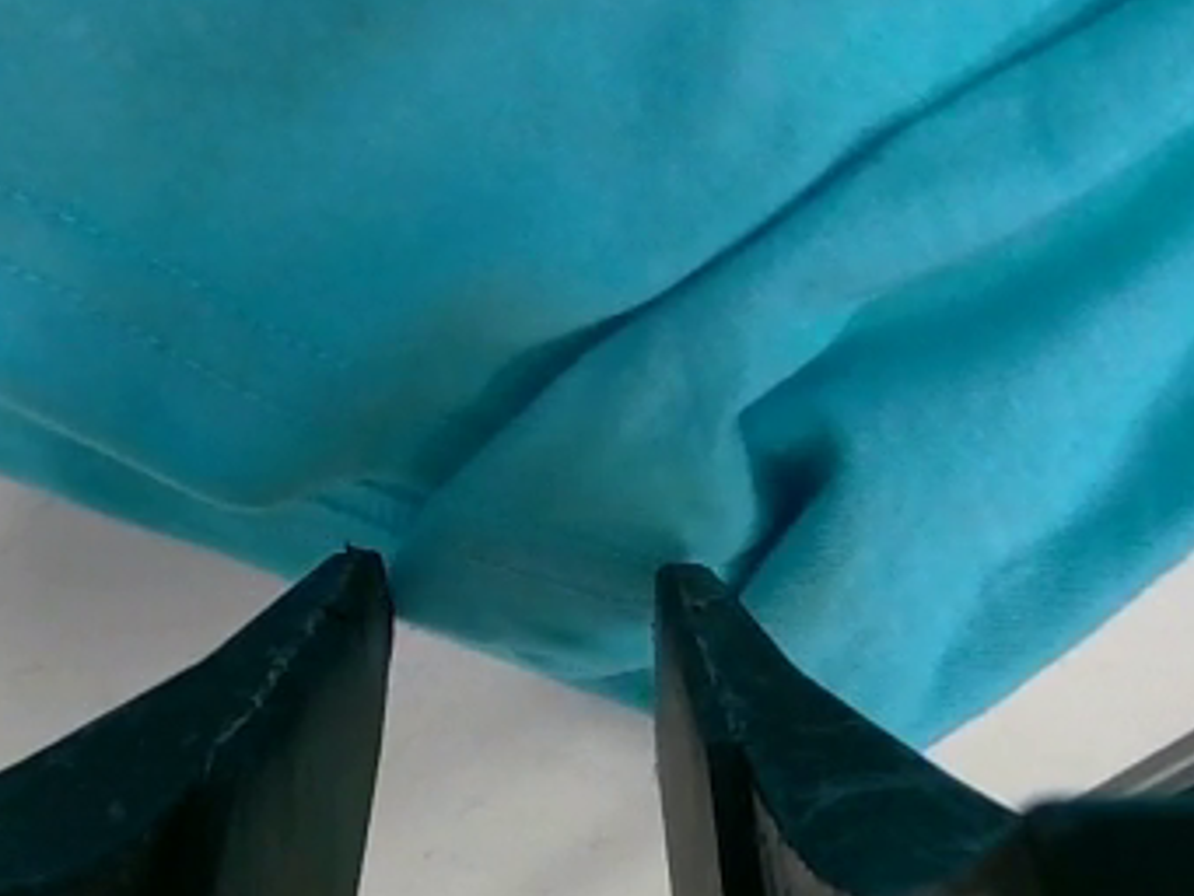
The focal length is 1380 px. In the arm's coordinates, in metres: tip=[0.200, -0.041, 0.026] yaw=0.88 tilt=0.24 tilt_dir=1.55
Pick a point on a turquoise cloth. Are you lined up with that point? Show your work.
Turquoise cloth: at (547, 92)
Where the gripper would land: (502, 528)
Offset right in the image ≈ 0.007 m
Offset up in the image ≈ 0.051 m
Image right, in the arm's axes = (cos(yaw), sin(yaw)) = (cos(0.88), sin(0.88)) = (0.637, 0.771)
Image up, in the arm's axes = (-sin(yaw), cos(yaw)) = (-0.771, 0.637)
Move = offset right × image right + offset up × image up = 0.007 × (0.637, 0.771) + 0.051 × (-0.771, 0.637) = (-0.035, 0.038) m
Goal = tip + move = (0.200, -0.041) + (-0.035, 0.038) = (0.165, -0.003) m
Distance to move = √((-0.035)² + 0.038²) = 0.052 m
Lined up (within 0.02 m)? 0.052 ≥ 0.02, so no
